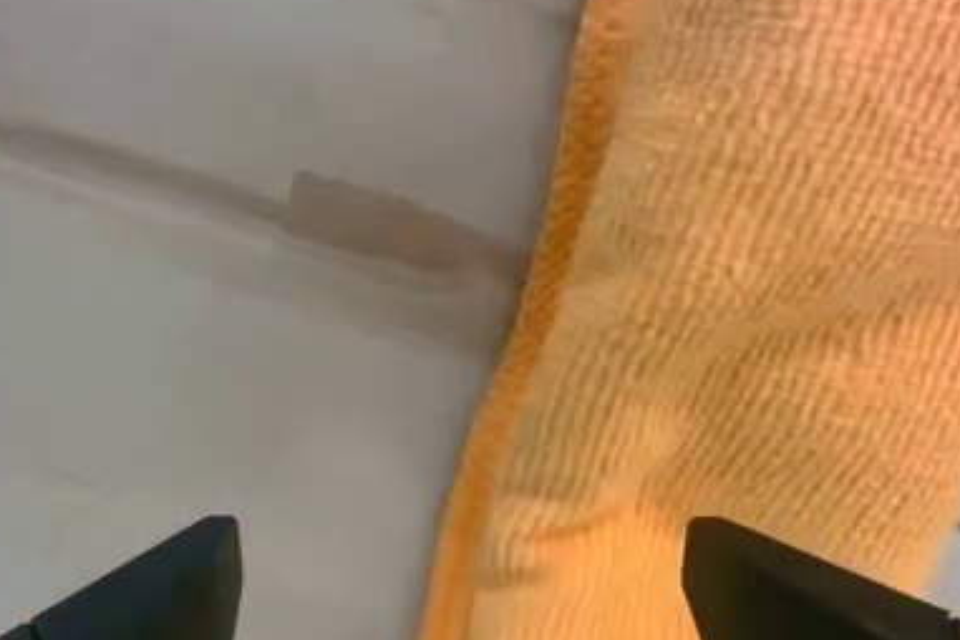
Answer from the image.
What's the sideways correction so the jaws line up with the towel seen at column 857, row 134? No need to be exact. 5 cm to the right.
what depth is the towel at
No need to be exact. Around 11 cm.
Please tell me how far I should go up or down in the end effector's frame to center on the towel. No need to be exact. 5 cm up.
